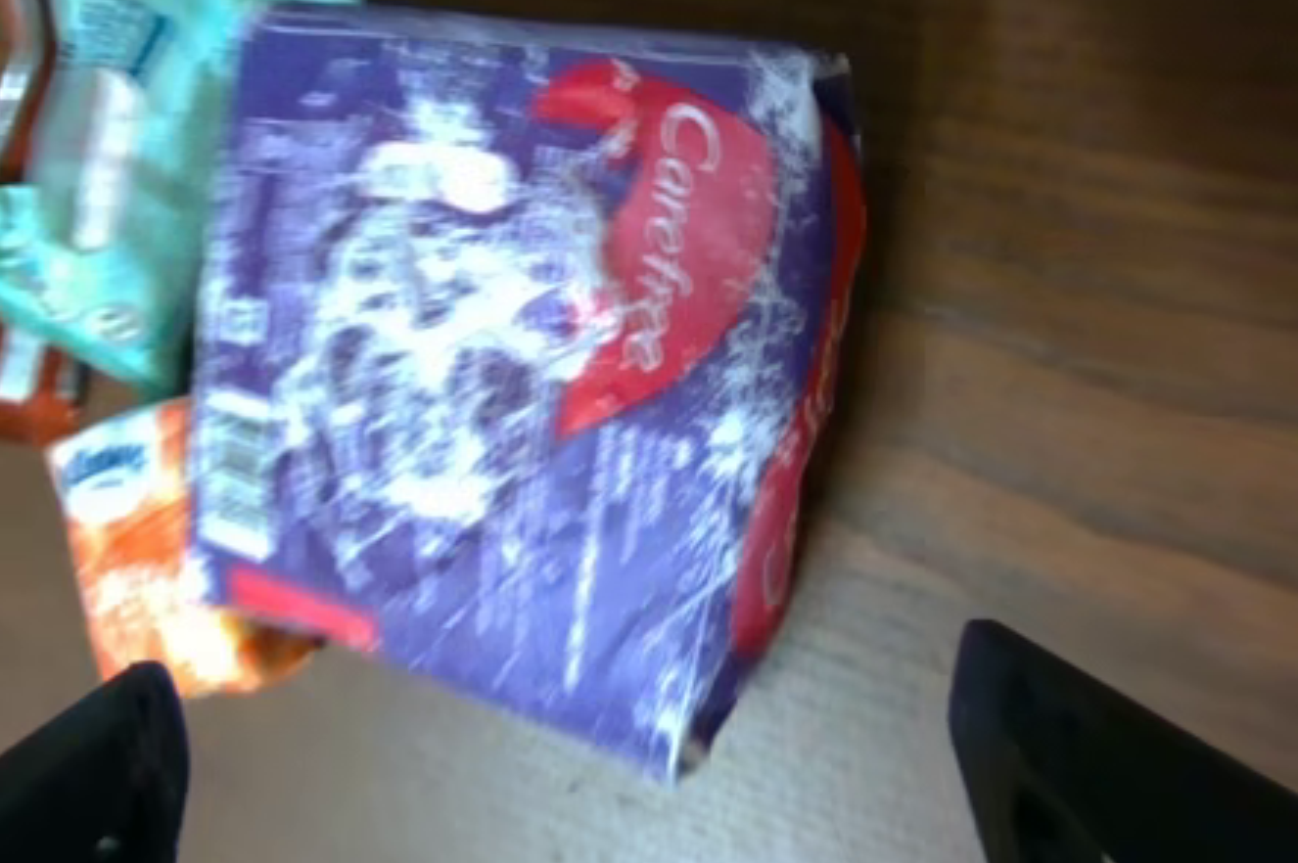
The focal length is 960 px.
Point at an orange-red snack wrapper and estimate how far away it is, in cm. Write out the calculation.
Position in the image: (121, 482)
Edge pixels: (94, 427), (225, 690)
Size in the image = √((225 - 94)² + (690 - 427)²) = 294 px
True size ≈ 7.3 cm
Distance = focal length × true size / size in the image = 960 × 7.3 / 294 = 23.8 cm
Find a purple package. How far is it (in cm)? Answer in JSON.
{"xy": [538, 221], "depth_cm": 15.1}
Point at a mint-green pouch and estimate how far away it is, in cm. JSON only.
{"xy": [69, 248], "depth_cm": 22.5}
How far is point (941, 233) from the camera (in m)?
0.184
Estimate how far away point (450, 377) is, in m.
0.157
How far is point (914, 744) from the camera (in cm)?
19.1
